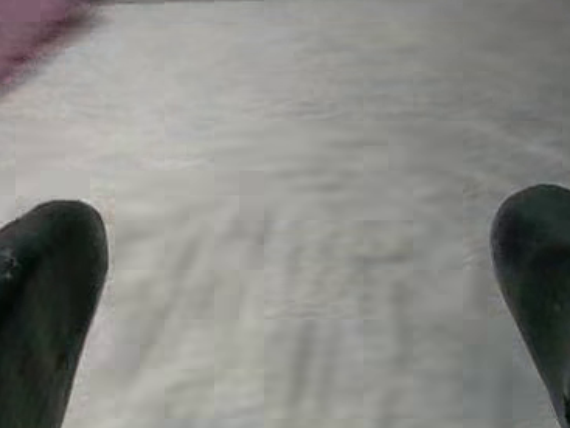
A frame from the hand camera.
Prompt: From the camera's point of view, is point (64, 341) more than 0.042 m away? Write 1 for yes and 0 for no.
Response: 1

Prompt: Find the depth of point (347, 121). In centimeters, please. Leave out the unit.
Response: 90.5

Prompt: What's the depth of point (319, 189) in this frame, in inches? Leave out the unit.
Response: 30.3

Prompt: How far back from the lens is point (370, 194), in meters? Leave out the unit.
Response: 0.757

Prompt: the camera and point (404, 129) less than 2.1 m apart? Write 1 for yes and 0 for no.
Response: 1

